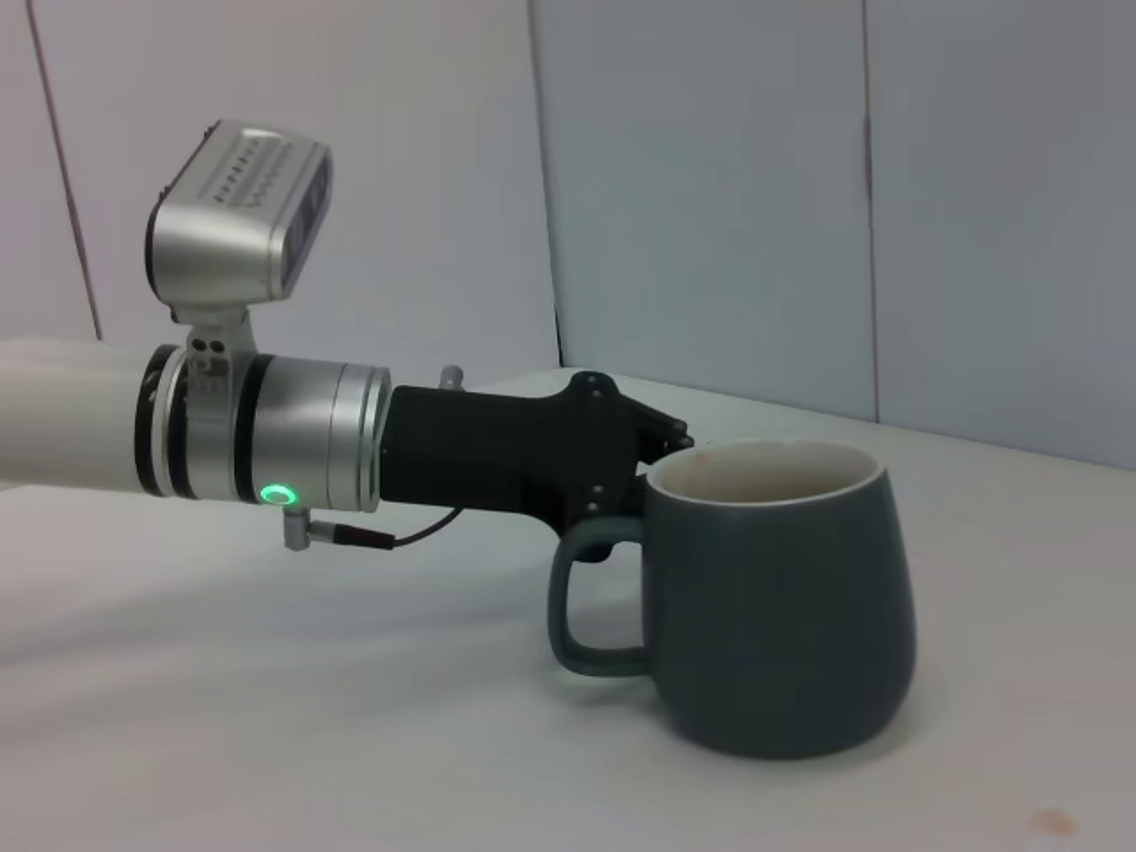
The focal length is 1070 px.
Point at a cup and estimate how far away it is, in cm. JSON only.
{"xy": [778, 648], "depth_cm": 35.0}
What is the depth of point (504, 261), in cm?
103.1
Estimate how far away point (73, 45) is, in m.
0.800
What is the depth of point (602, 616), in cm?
47.9
